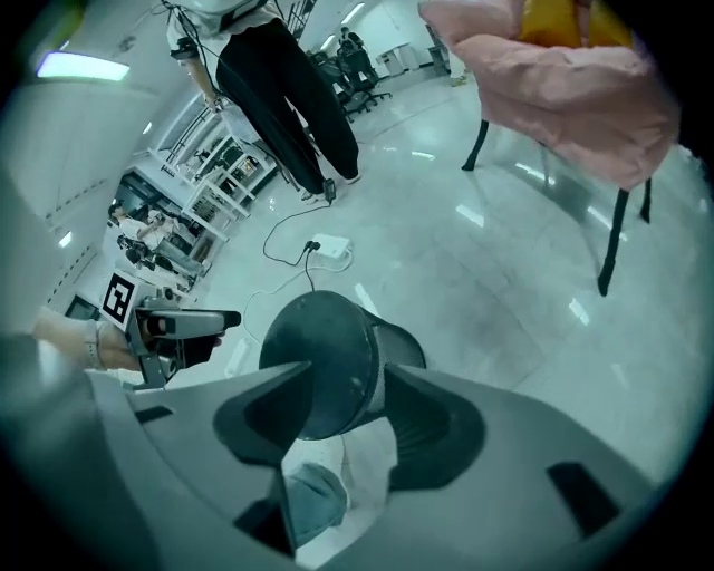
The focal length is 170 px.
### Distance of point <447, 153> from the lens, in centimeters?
Depth: 62.7 centimeters.

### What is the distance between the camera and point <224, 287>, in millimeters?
It's 1250 millimeters away.

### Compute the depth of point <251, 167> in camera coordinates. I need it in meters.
It's 2.439 meters away.

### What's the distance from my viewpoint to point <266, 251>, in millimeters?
I'd estimate 1070 millimeters.

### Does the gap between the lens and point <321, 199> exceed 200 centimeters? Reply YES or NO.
NO

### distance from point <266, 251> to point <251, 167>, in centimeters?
The distance is about 263.3 centimeters.

